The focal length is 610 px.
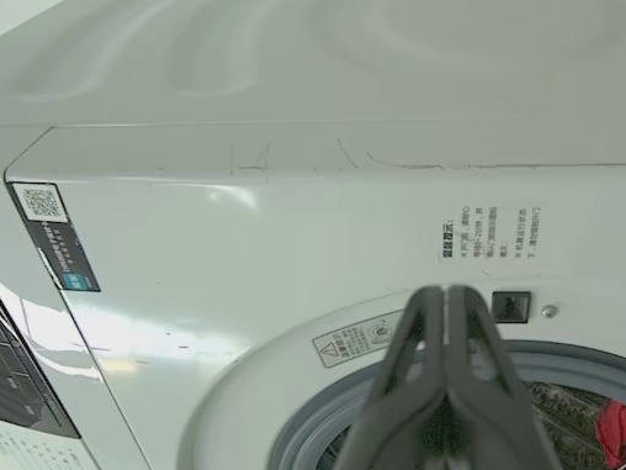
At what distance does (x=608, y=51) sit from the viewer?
38.0 cm

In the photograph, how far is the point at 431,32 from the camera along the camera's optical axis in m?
0.441

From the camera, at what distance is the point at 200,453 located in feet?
1.459

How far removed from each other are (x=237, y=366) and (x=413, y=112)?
18.1 centimetres

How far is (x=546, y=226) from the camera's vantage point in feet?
0.909

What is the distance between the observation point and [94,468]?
46.0cm

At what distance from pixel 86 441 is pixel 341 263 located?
0.245 metres

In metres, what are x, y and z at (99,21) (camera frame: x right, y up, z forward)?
(-0.159, 0.162, 0.511)

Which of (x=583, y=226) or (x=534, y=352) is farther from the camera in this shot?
(x=534, y=352)

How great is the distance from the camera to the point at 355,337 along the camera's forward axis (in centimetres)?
36.5

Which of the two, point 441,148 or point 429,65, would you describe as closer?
point 441,148

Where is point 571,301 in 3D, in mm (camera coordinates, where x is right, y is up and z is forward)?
(145, -37, 323)

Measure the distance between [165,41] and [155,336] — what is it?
0.715 ft

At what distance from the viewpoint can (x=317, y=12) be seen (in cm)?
50.6

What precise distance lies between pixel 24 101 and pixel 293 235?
18.7cm

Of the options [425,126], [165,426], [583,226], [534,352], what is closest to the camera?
[583,226]

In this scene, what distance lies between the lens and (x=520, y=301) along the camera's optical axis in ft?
1.076

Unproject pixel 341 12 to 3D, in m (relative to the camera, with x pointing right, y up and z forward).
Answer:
(0.024, 0.178, 0.502)

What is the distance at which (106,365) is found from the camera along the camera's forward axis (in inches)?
15.20

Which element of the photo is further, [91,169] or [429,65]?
[429,65]

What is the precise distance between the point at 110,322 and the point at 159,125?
0.113 metres

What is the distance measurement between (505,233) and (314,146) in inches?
3.99

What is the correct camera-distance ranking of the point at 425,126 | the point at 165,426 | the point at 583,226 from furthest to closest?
the point at 165,426
the point at 425,126
the point at 583,226
